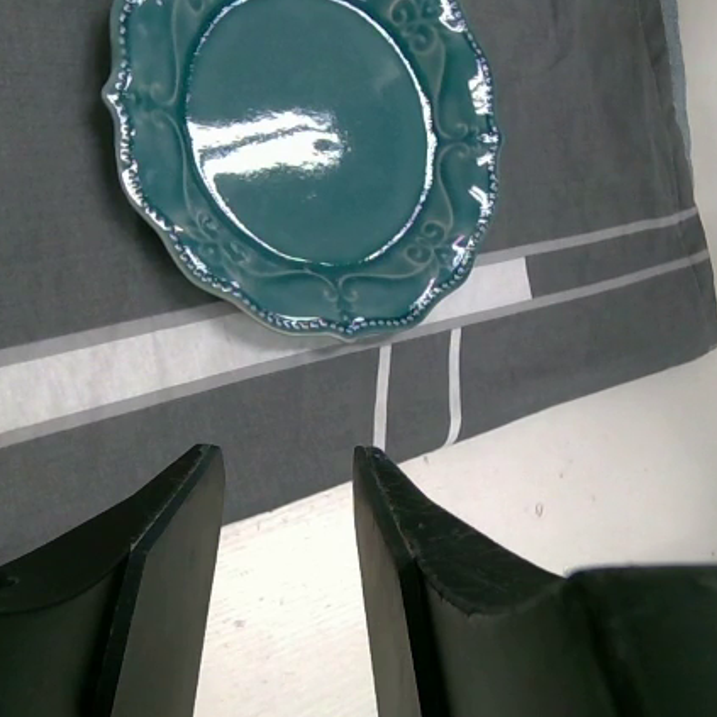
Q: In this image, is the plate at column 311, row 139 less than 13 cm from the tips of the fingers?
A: No.
